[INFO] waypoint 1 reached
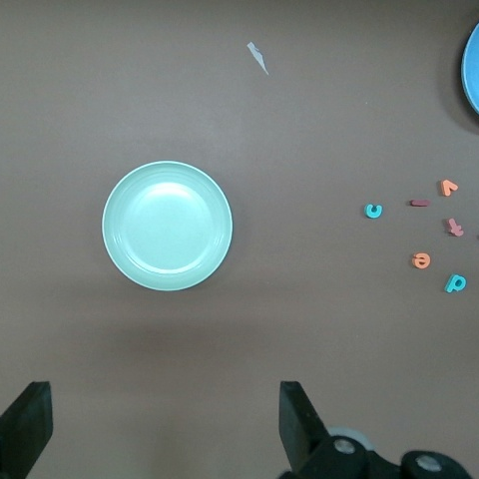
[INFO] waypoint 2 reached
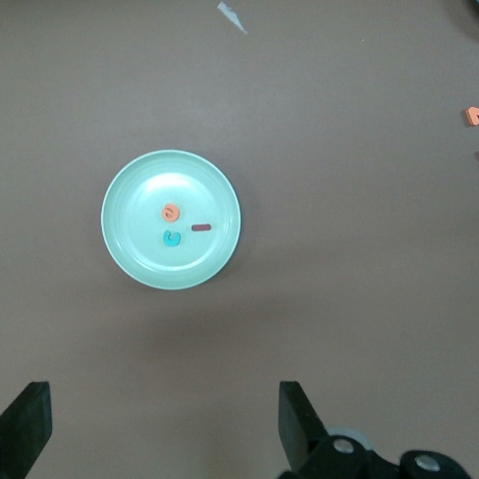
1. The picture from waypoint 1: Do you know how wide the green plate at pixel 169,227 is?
198 mm
